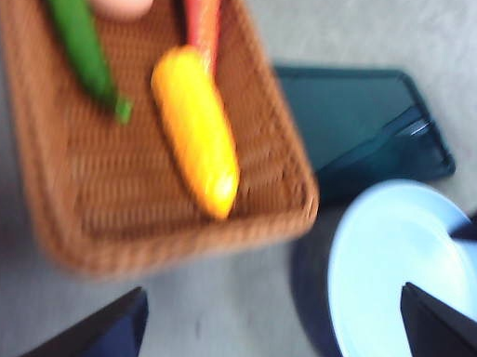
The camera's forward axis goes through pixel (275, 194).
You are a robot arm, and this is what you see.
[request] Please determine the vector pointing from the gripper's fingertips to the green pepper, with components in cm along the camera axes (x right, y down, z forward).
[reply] -15.1, -15.0, 20.1
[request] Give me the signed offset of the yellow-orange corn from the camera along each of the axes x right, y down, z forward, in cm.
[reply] -6.1, -5.0, 32.5
